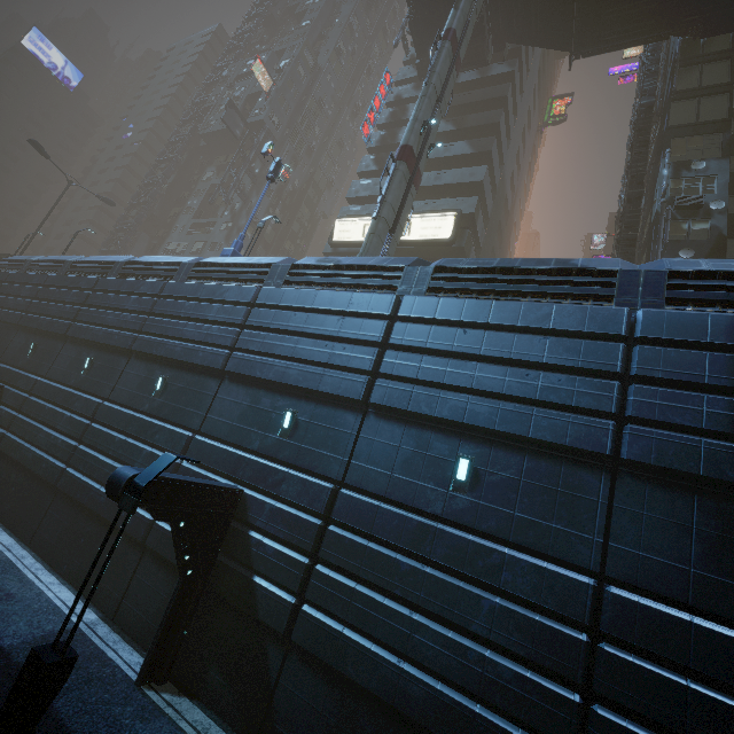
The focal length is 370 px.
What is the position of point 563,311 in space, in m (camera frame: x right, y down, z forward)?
(4.92, -1.39, 9.17)

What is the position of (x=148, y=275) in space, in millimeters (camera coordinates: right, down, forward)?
(-11413, -4763, 19172)

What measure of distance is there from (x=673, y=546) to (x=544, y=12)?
34185 millimetres

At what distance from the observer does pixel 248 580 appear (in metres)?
9.67

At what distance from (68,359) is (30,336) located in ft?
17.4

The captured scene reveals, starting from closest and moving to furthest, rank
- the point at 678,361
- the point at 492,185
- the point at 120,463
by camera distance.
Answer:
the point at 678,361 < the point at 120,463 < the point at 492,185

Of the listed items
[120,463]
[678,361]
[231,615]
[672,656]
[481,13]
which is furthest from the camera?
[481,13]

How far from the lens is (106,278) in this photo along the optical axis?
19.7 m

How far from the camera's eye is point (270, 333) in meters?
13.1

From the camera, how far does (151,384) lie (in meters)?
14.9

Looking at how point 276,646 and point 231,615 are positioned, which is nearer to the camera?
point 276,646

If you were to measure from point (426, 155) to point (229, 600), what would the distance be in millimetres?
21622

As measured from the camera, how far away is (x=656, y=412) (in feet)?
24.9

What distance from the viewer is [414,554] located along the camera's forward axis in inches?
330

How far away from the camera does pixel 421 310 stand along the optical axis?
1086cm

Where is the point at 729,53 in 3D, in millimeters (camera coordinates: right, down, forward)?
(22439, -19391, 22688)

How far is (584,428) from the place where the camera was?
26.2 ft

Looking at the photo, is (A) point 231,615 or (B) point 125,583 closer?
(A) point 231,615

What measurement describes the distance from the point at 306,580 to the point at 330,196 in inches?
2297

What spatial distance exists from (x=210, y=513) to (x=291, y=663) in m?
4.09

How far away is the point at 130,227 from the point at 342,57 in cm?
3836

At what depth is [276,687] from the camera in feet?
28.1

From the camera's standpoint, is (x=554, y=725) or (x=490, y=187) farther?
(x=490, y=187)
